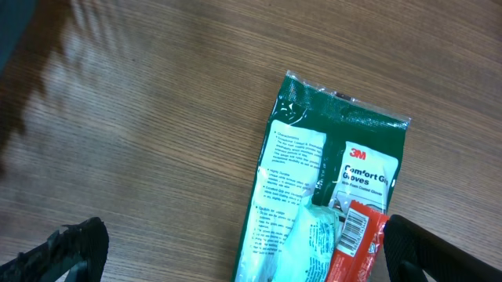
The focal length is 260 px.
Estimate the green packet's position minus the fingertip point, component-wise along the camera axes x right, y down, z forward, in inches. (2.9, -0.7, 5.3)
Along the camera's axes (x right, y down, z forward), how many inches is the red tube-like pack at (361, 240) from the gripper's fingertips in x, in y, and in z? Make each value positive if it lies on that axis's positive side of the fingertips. (3.3, 1.6, 3.6)
